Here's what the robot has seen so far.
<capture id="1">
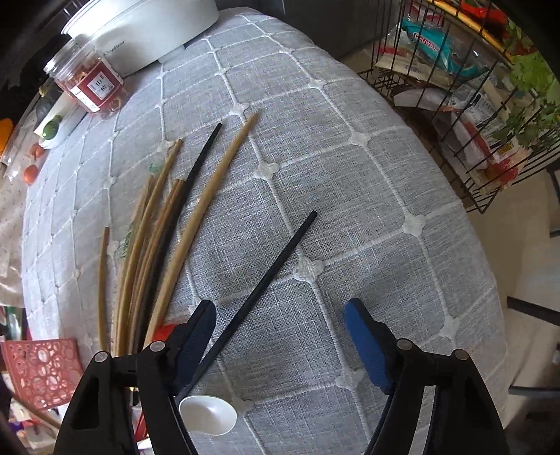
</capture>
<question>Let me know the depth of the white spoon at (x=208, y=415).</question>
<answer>107mm</answer>
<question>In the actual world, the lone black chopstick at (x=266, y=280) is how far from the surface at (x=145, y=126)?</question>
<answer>196mm</answer>
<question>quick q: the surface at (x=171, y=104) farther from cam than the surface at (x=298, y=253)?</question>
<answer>Yes</answer>
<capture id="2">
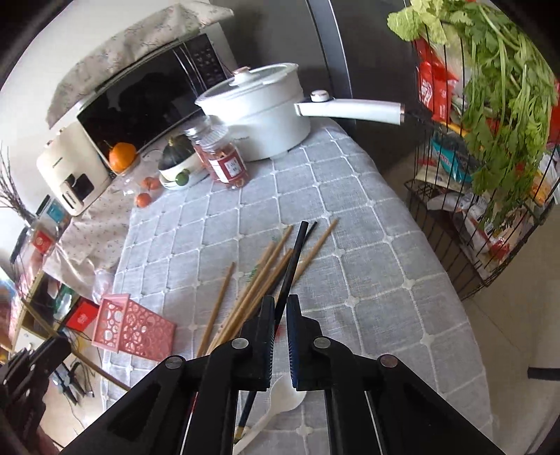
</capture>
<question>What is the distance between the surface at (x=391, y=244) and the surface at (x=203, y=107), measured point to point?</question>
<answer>421mm</answer>
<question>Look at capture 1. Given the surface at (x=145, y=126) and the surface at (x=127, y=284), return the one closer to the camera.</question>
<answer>The surface at (x=127, y=284)</answer>
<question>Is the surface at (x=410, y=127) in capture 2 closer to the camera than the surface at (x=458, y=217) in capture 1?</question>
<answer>No</answer>
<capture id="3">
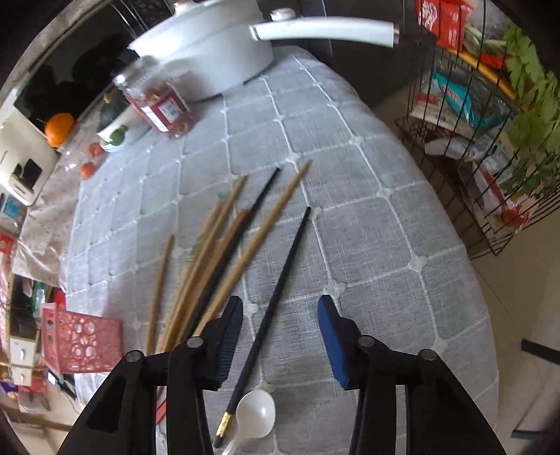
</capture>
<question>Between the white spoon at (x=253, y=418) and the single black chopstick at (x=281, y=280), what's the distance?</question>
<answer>125mm</answer>
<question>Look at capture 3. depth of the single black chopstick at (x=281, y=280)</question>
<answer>175mm</answer>
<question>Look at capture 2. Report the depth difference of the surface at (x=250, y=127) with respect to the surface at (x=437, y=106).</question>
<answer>149mm</answer>
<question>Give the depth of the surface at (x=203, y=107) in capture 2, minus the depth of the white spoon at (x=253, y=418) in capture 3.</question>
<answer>214mm</answer>
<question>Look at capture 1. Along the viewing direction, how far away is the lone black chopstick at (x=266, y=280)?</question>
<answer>124mm</answer>
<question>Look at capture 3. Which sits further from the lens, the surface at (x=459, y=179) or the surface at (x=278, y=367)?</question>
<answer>The surface at (x=459, y=179)</answer>
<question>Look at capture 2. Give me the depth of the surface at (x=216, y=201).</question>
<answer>414mm</answer>
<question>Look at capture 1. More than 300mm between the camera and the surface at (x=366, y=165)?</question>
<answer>No</answer>
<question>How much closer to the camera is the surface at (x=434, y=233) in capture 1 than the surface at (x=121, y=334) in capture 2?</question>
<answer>70mm</answer>
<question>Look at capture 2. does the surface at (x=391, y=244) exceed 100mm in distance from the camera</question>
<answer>Yes</answer>
